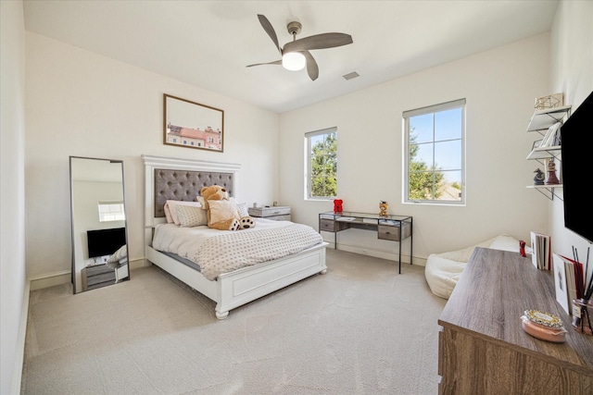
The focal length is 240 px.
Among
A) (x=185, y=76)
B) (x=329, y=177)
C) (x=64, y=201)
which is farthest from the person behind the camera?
(x=329, y=177)

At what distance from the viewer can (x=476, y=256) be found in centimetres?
190

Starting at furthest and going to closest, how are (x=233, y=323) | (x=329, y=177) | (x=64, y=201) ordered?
(x=329, y=177), (x=64, y=201), (x=233, y=323)

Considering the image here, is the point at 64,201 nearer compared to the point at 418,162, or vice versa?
the point at 64,201

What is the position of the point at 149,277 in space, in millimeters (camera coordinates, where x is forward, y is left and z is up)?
(2984, 1854, -1006)

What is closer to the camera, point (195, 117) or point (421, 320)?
point (421, 320)

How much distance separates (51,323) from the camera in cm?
195

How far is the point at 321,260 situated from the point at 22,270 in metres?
2.96

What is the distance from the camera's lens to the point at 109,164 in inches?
118

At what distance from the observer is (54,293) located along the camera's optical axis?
2506 mm

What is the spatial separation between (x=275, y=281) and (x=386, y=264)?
185 cm

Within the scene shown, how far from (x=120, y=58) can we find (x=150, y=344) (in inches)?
135

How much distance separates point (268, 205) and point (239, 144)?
1.41 metres

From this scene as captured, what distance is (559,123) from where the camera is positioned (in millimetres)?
1596

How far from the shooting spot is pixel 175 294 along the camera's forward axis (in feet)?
8.20

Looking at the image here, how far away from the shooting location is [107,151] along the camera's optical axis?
121 inches

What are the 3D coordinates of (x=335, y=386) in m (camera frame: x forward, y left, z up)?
(1.35, -0.23, -1.08)

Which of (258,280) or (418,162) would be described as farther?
(418,162)

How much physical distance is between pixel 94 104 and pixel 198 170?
1.49 m

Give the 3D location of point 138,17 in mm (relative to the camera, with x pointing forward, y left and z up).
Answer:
(2324, 1553, 1776)

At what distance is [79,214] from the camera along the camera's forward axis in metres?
2.70

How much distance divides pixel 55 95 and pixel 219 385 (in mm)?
3504

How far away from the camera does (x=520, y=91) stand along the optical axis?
2.68 metres
